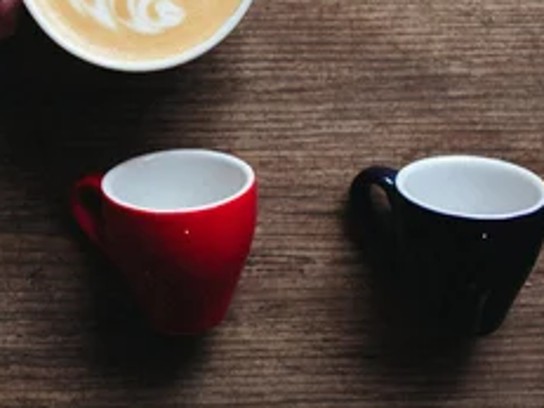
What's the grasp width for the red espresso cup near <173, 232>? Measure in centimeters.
6.0 centimeters
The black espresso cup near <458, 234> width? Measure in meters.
0.061 meters
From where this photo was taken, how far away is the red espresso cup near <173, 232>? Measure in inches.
23.9 inches
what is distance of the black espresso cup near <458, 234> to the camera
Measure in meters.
0.616 meters
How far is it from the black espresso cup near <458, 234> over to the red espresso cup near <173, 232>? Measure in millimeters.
106 millimeters
